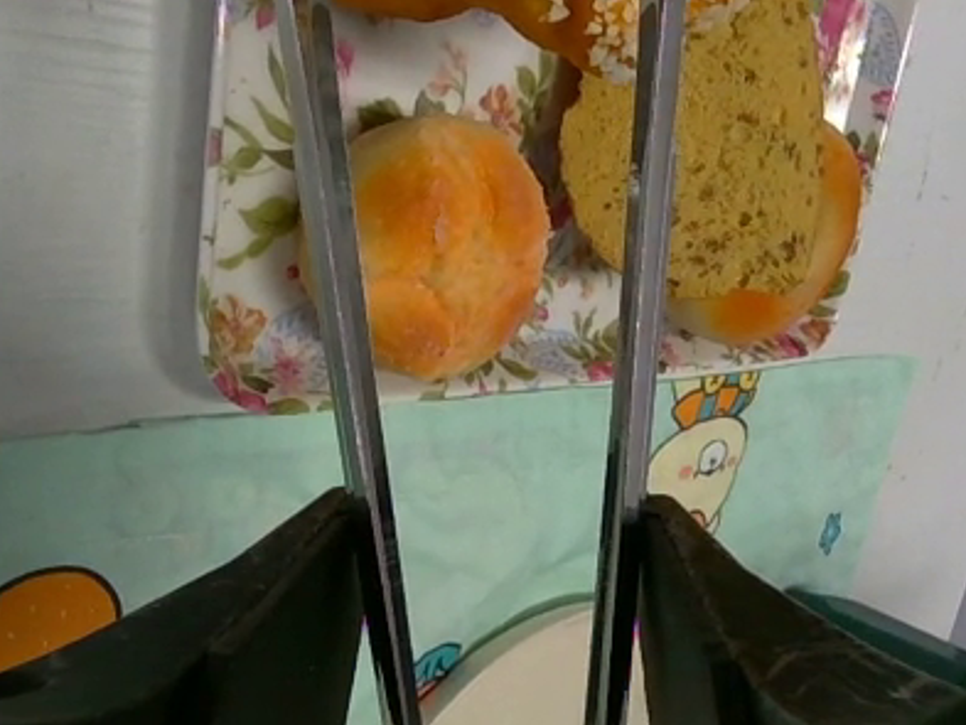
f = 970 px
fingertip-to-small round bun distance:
9 centimetres
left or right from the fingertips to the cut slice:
right
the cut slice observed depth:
28 centimetres
